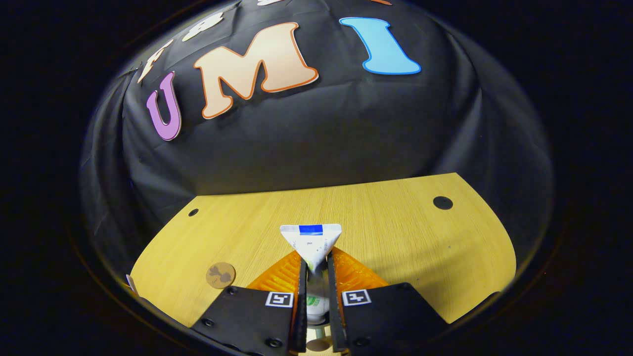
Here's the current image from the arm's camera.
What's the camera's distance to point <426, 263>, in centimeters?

Around 18.8 centimeters.

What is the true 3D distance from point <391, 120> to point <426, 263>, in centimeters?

Looks like 38.4 centimeters.

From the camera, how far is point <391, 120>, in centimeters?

Roughly 35.9 centimeters from the viewpoint.

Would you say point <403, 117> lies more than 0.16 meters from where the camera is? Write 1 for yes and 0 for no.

1

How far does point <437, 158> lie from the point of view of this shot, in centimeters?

Point <437, 158> sits about 40.3 centimeters away.

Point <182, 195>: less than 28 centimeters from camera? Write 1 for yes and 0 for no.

0

